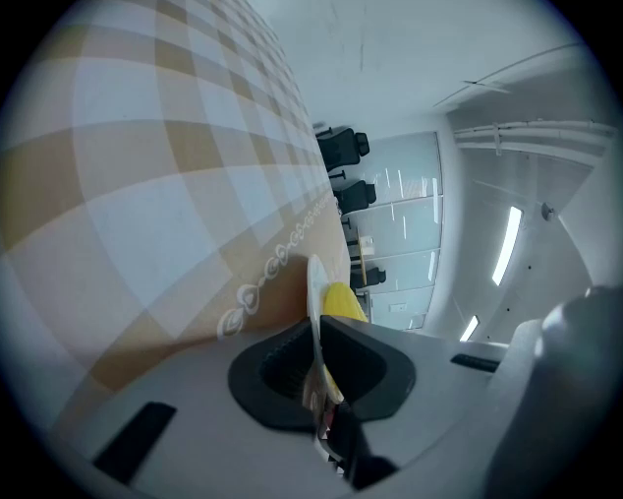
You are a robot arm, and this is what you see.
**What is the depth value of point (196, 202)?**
64 millimeters.

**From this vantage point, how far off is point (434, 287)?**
2882 millimeters.

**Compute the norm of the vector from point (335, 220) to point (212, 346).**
386 millimeters.

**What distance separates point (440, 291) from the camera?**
2885 millimeters.

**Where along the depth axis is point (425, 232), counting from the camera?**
2380 millimeters.

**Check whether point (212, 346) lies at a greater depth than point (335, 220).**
No.

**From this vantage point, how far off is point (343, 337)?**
80 millimeters.

